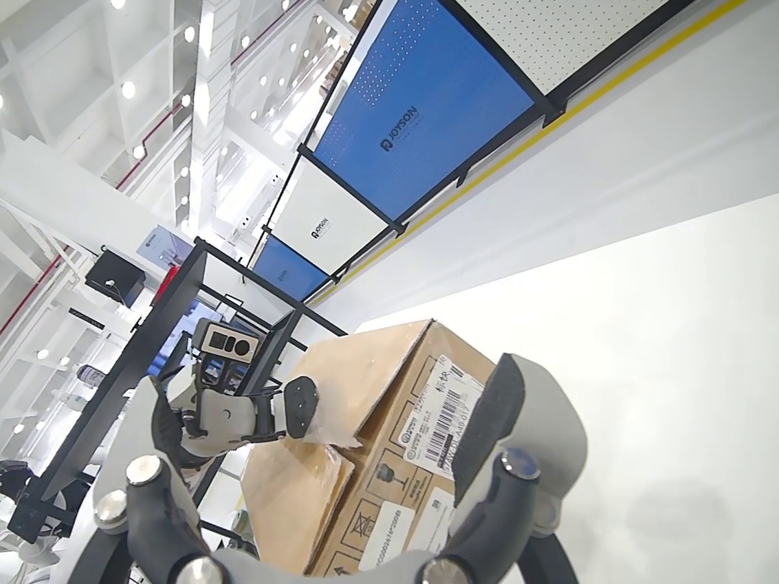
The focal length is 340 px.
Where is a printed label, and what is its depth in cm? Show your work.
Location: (441, 420)
Edge pixels: (420, 467), (464, 372)
Apparent size = sqrt((464 - 420)**2 + (467 - 372)**2) = 105 px
Physical size ~ 8.1 cm
Depth = focal length * physical size / apparent size = 340 * 8.1 / 105 = 26.2 cm
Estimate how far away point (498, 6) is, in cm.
152.6
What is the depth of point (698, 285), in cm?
23.8
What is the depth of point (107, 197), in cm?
333.5
